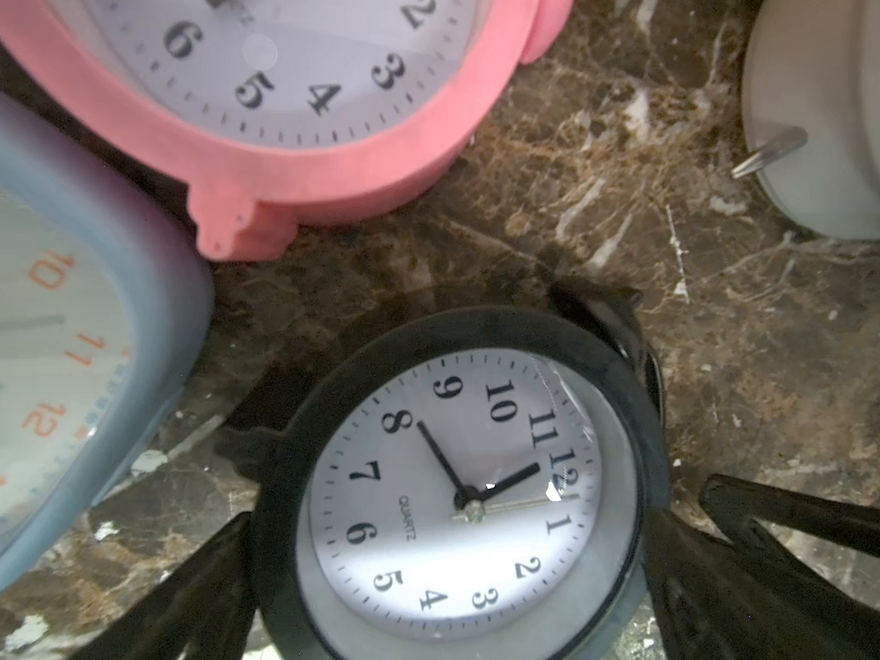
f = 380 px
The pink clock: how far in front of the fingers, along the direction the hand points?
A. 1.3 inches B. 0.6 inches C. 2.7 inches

A

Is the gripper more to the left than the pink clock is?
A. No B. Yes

A

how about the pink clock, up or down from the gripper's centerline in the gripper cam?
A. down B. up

B

